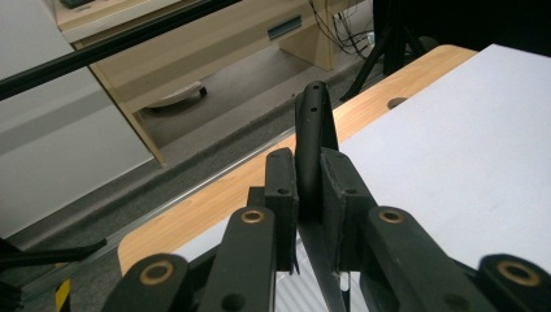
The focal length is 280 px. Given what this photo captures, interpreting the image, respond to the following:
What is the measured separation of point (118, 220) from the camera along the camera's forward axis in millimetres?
1299

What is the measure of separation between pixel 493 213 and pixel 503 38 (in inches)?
45.90

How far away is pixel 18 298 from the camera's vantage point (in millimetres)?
1118

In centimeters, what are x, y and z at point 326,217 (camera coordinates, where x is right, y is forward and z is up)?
(1.6, 8.8, -1.9)

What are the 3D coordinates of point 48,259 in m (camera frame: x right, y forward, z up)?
(-0.876, 1.076, -0.398)

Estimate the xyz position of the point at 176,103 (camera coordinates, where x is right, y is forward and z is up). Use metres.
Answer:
(-0.679, 1.907, 0.356)

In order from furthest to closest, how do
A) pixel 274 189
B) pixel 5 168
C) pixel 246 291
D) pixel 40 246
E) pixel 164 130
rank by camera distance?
1. pixel 164 130
2. pixel 40 246
3. pixel 5 168
4. pixel 274 189
5. pixel 246 291

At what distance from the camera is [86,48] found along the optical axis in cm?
81.4

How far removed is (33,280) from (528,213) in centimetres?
161.5

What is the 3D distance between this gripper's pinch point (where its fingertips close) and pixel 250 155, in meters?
1.322

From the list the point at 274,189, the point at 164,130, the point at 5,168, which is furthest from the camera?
the point at 164,130

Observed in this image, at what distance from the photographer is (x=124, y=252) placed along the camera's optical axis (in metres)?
0.429

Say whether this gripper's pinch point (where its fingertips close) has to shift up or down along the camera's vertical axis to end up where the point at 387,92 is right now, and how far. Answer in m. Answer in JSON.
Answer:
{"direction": "up", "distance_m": 0.136}

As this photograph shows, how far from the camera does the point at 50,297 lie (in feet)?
3.702

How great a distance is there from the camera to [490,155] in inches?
15.62

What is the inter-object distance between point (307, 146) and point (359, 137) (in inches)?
15.28

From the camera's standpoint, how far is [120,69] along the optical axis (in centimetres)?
117.8

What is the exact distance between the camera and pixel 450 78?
1.746 ft

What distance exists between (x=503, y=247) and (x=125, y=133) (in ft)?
4.545

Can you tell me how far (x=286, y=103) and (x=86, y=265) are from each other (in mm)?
1263

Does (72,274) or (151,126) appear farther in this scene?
(151,126)

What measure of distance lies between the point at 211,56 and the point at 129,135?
0.540m

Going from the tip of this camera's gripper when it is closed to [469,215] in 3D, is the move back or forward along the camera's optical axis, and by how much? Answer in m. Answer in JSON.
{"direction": "forward", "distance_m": 0.230}

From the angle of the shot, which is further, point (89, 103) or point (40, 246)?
point (40, 246)

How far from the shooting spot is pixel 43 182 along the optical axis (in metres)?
1.214

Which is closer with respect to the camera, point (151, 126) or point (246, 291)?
point (246, 291)

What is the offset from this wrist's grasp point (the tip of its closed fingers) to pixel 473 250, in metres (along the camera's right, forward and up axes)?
(0.212, 0.201, -0.099)
